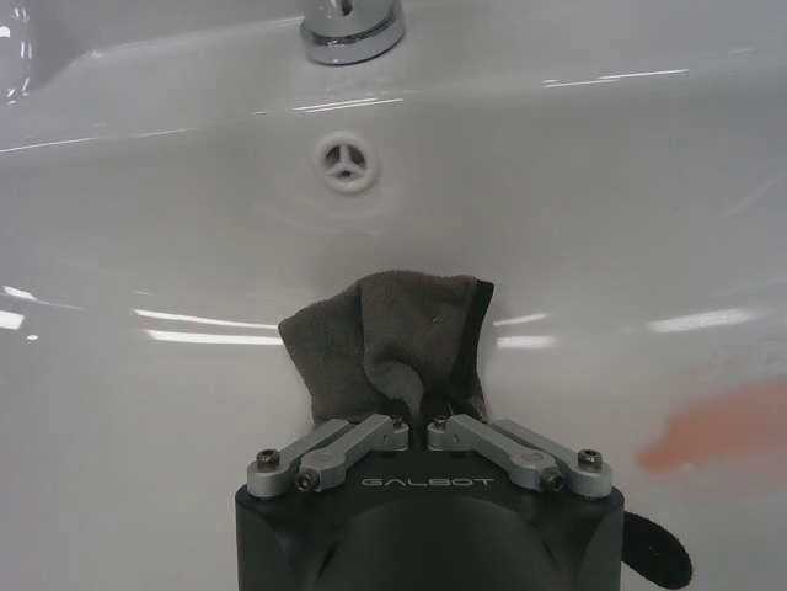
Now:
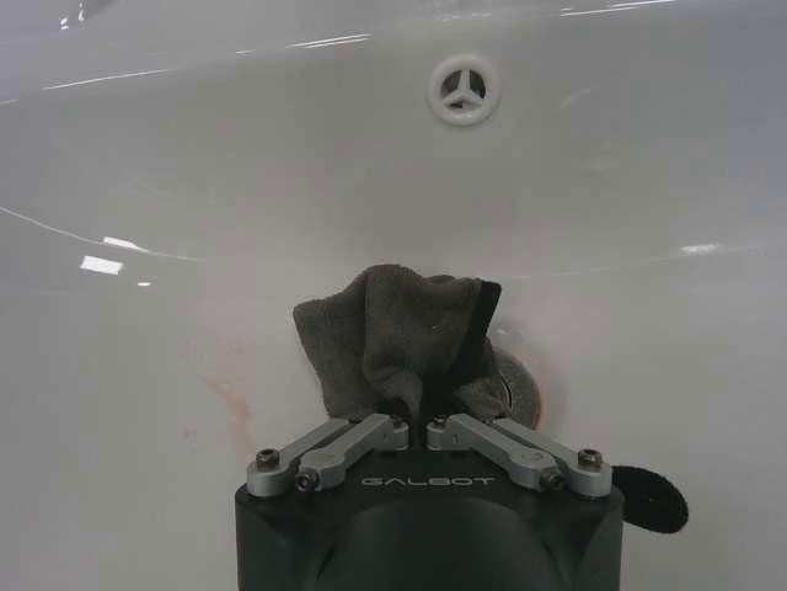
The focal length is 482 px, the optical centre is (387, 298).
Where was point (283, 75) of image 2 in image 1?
[190, 153]
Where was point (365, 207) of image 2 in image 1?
[275, 267]
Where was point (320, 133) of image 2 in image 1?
[227, 202]
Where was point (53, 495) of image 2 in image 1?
out of view
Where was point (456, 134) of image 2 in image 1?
[346, 201]
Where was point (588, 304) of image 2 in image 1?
[483, 354]
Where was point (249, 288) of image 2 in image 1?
[174, 343]
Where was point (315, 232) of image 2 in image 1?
[233, 290]
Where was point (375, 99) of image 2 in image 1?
[271, 171]
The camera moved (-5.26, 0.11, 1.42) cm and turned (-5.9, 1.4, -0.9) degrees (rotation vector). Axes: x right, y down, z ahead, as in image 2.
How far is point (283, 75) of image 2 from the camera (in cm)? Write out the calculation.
Match in image 1: (190, 153)
Lens distortion: small
Without the rotation = (190, 153) rotated by (5.9, -1.4, 0.9) degrees = (171, 92)
Disparity in x = 171 - 283 = -112 px
Pixels from centre = 171 - 387 = -216 px
Depth = (focal length * move right - pixels from centre * move ahead) / disparity = (482 * (-5.26) - (-216) * 1.42) / (-112) = (-2535.32 - (-306.72)) / (-112) = -2228.6 / (-112) = 19.9 cm
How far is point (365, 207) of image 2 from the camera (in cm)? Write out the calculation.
Match in image 1: (275, 267)
Lens distortion: small
Without the rotation = (275, 267) rotated by (5.9, -1.4, 0.9) degrees = (262, 214)
Disparity in x = 262 - 365 = -103 px
Pixels from centre = 262 - 387 = -125 px
Depth = (focal length * move right - pixels from centre * move ahead) / disparity = (482 * (-5.26) - (-125) * 1.42) / (-103) = (-2535.32 - (-177.5)) / (-103) = -2357.82 / (-103) = 22.9 cm
